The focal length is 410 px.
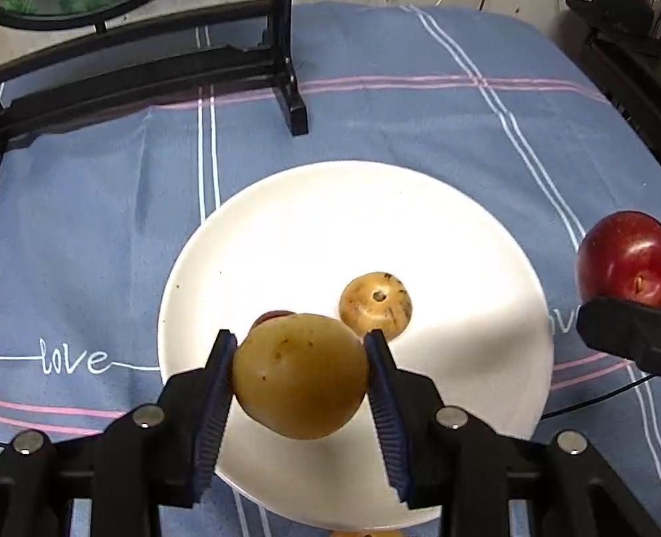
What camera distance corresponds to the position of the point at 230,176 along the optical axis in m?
0.34

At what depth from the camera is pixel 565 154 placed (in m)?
0.37

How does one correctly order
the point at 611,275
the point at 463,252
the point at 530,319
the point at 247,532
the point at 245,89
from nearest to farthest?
the point at 611,275 < the point at 247,532 < the point at 530,319 < the point at 463,252 < the point at 245,89

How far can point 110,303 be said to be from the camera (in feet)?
0.88

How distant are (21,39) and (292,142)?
3.227ft

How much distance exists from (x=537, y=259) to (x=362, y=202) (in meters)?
0.16

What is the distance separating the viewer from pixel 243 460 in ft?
0.69

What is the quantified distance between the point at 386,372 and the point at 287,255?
0.20 m

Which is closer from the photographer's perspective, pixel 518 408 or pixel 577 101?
pixel 518 408

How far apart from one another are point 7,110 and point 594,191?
61.5 cm

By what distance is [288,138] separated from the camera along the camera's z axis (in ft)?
1.23

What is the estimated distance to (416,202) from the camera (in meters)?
0.31

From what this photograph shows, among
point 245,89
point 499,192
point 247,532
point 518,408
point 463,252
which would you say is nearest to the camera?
point 247,532

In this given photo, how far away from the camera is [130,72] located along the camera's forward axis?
0.34 metres

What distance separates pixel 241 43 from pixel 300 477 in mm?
473

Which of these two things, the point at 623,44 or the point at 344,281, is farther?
the point at 623,44

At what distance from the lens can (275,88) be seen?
0.40 metres

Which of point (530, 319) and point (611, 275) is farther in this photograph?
point (530, 319)

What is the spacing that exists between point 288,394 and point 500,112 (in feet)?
1.34

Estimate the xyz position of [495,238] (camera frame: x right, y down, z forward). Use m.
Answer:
(0.124, -0.021, 0.291)

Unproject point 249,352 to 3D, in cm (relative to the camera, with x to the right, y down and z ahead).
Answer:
(-2.0, 2.2, 10.3)

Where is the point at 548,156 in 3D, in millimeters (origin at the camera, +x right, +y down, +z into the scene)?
(226, -109, 368)

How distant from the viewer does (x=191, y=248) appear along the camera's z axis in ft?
0.86
